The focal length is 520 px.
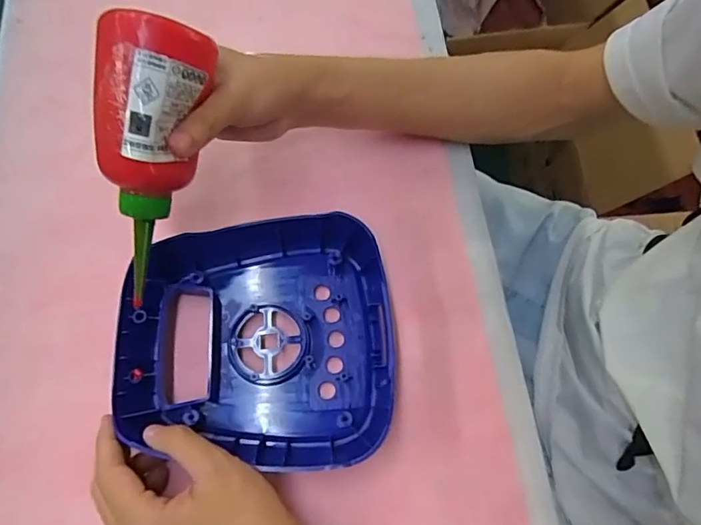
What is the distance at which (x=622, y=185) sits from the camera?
2.791 ft

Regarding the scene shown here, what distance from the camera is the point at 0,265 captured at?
38.7cm

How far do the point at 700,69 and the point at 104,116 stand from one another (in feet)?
1.165

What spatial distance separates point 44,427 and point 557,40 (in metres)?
1.079

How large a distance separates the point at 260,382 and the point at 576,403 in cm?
29.3

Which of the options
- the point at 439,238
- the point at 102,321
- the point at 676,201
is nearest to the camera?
the point at 102,321

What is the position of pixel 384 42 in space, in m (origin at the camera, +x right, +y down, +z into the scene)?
(0.032, -0.206, 0.485)

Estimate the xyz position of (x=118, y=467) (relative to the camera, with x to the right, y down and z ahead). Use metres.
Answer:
(-0.132, 0.116, 0.293)

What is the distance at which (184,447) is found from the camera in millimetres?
298

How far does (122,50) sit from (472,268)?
281 mm

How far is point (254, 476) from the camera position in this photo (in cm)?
29.9

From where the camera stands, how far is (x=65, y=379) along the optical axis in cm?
35.9

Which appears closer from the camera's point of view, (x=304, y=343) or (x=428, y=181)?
(x=304, y=343)

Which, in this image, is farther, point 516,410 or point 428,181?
point 428,181

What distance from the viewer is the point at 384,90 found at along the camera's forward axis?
0.384m

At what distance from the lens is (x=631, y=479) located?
44.1cm

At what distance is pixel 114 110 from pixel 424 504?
0.983ft

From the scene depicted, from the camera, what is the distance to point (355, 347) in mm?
369

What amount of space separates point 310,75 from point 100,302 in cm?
22.6

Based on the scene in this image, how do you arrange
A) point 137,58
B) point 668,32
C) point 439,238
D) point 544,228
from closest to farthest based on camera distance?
point 137,58, point 668,32, point 439,238, point 544,228

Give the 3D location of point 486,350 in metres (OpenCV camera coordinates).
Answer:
(0.103, 0.067, 0.390)

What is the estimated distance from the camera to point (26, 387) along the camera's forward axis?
354mm

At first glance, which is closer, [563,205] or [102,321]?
[102,321]
